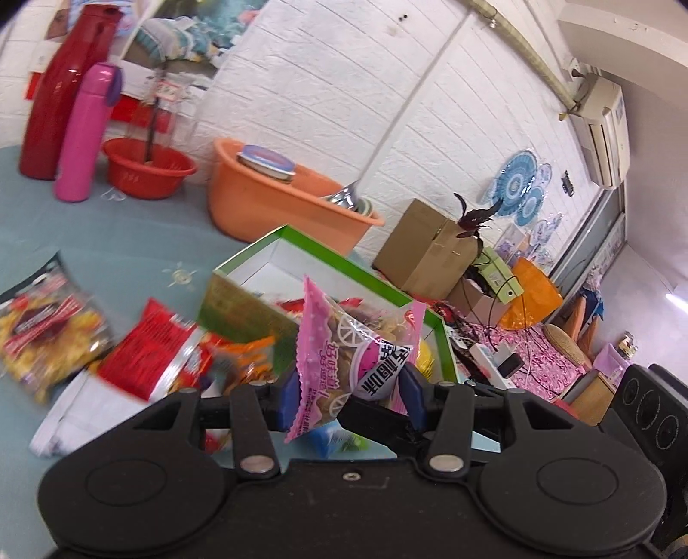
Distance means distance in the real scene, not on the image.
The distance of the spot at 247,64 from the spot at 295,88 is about 120mm.
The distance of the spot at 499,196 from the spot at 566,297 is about 1941mm.
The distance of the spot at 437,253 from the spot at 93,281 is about 831mm.
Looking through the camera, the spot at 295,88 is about 562mm away.
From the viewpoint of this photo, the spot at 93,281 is 243mm away.
